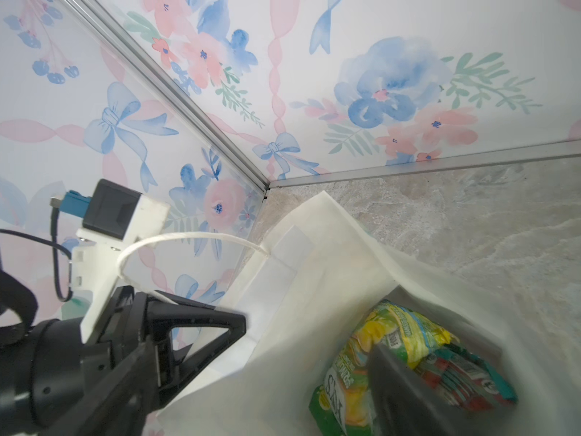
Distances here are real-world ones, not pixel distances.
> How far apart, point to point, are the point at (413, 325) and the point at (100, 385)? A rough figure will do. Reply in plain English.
About 25cm.
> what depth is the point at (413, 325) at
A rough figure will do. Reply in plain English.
The camera is 24cm from the point at (413, 325).
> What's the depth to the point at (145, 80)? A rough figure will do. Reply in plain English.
Close to 49cm.
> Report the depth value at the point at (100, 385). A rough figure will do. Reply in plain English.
6cm.
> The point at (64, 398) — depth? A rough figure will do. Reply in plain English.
Estimated at 13cm.
